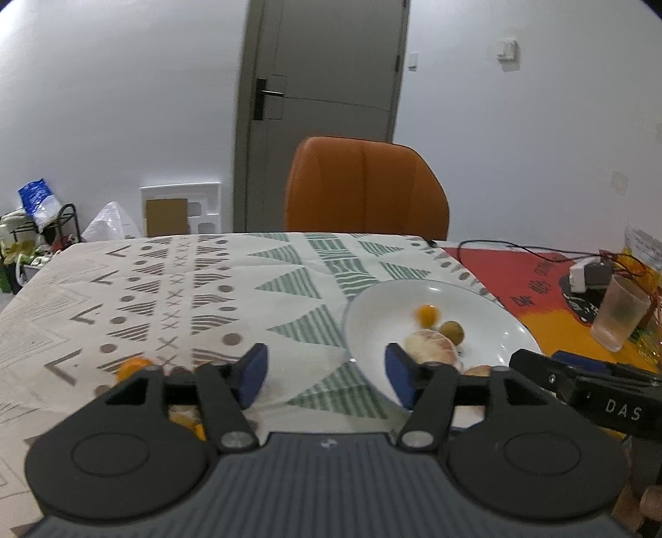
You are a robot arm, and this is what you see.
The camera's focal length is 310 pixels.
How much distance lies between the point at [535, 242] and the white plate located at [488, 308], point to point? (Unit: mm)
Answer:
726 millimeters.
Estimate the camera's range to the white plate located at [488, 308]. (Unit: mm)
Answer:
327 millimeters.
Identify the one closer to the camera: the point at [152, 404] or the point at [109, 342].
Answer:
The point at [152, 404].
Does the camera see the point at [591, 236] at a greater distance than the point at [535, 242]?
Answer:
Nope.
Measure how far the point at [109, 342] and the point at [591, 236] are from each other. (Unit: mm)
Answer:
1050 millimeters.
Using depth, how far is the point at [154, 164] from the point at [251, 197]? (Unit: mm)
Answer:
600 millimeters.
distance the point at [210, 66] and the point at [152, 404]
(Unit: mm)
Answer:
1715 millimeters.
